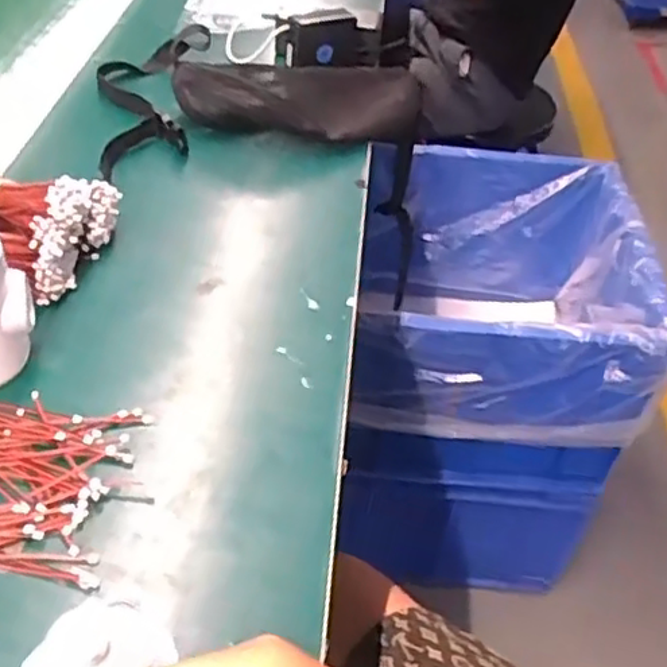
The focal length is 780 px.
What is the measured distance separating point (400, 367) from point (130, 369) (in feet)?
1.378

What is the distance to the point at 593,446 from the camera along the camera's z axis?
38.68 inches

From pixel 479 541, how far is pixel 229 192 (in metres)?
0.686

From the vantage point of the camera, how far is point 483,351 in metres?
0.901

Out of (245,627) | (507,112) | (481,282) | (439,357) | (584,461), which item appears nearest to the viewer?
(245,627)

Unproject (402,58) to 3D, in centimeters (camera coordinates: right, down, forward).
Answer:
(8.8, -35.2, 100.3)

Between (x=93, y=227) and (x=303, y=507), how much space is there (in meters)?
0.312

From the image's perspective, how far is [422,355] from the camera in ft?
2.997

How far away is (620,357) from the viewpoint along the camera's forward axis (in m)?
0.886

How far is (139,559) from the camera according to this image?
449 millimetres

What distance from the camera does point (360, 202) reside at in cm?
76.4

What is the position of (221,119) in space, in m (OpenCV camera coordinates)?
(-0.118, -0.227, 0.825)

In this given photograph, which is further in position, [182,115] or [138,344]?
[182,115]

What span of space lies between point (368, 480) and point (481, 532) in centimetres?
21.5

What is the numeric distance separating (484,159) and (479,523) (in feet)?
1.800

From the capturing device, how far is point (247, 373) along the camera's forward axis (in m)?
0.576

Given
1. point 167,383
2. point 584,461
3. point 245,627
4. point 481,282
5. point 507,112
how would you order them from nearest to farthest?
point 245,627
point 167,383
point 584,461
point 481,282
point 507,112

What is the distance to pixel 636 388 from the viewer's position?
907mm

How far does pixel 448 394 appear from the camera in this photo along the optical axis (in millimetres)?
948

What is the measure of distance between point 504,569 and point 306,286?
775 mm

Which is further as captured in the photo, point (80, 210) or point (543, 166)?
point (543, 166)

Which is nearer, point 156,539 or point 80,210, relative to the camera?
point 156,539

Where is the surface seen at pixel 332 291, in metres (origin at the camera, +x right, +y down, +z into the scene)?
(-0.001, -0.035, 0.646)
